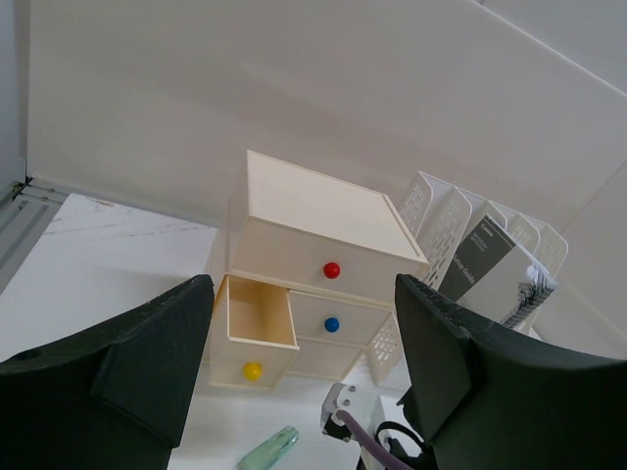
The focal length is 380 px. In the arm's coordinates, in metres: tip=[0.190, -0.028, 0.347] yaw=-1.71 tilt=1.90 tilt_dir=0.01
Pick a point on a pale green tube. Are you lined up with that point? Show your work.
Pale green tube: pixel (266, 454)
Going straight down, the gripper lands: below the picture
Gap right in the picture ≈ 0.088 m
Gap up in the picture ≈ 0.128 m
Picture right, in the arm's axes = (cos(yaw), sin(yaw)) = (cos(-1.71), sin(-1.71)) = (-0.139, -0.990)
Picture up, in the arm's axes = (-sin(yaw), cos(yaw)) = (0.990, -0.139)
Move = gap right * picture right + gap up * picture up = 0.088 * (-0.139, -0.990) + 0.128 * (0.990, -0.139) = (0.114, -0.105) m
Goal = tip + move = (0.190, -0.028) + (0.114, -0.105) = (0.304, -0.133) m
Distance to move = sqrt(0.114^2 + (-0.105)^2) = 0.155 m
Lined up (within 0.02 m)? 0.155 >= 0.02, so no
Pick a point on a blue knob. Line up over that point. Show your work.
Blue knob: pixel (331, 323)
Going straight down, the gripper lands: below the picture
Gap right in the picture ≈ 0.121 m
Gap up in the picture ≈ 0.246 m
Picture right, in the arm's axes = (cos(yaw), sin(yaw)) = (cos(-1.71), sin(-1.71)) = (-0.139, -0.990)
Picture up, in the arm's axes = (-sin(yaw), cos(yaw)) = (0.990, -0.139)
Move = gap right * picture right + gap up * picture up = 0.121 * (-0.139, -0.990) + 0.246 * (0.990, -0.139) = (0.227, -0.154) m
Goal = tip + move = (0.190, -0.028) + (0.227, -0.154) = (0.417, -0.182) m
Distance to move = sqrt(0.227^2 + (-0.154)^2) = 0.274 m
Lined up to begin with (within 0.02 m)? 0.274 >= 0.02, so no
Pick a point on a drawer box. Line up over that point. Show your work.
Drawer box: pixel (360, 320)
Going straight down, the gripper lands: below the picture
Gap right in the picture ≈ 0.160 m
Gap up in the picture ≈ 0.262 m
Picture right, in the arm's axes = (cos(yaw), sin(yaw)) = (cos(-1.71), sin(-1.71)) = (-0.139, -0.990)
Picture up, in the arm's axes = (-sin(yaw), cos(yaw)) = (0.990, -0.139)
Move = gap right * picture right + gap up * picture up = 0.160 * (-0.139, -0.990) + 0.262 * (0.990, -0.139) = (0.237, -0.195) m
Goal = tip + move = (0.190, -0.028) + (0.237, -0.195) = (0.427, -0.223) m
Distance to move = sqrt(0.237^2 + (-0.195)^2) = 0.307 m
Lined up to begin with (within 0.02 m)? 0.307 >= 0.02, so no
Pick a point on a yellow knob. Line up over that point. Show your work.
Yellow knob: pixel (253, 369)
Going straight down, the gripper lands: below the picture
Gap right in the picture ≈ 0.032 m
Gap up in the picture ≈ 0.144 m
Picture right, in the arm's axes = (cos(yaw), sin(yaw)) = (cos(-1.71), sin(-1.71)) = (-0.139, -0.990)
Picture up, in the arm's axes = (-sin(yaw), cos(yaw)) = (0.990, -0.139)
Move = gap right * picture right + gap up * picture up = 0.032 * (-0.139, -0.990) + 0.144 * (0.990, -0.139) = (0.138, -0.052) m
Goal = tip + move = (0.190, -0.028) + (0.138, -0.052) = (0.328, -0.080) m
Distance to move = sqrt(0.138^2 + (-0.052)^2) = 0.147 m
Lined up to begin with (within 0.02 m)? 0.147 >= 0.02, so no
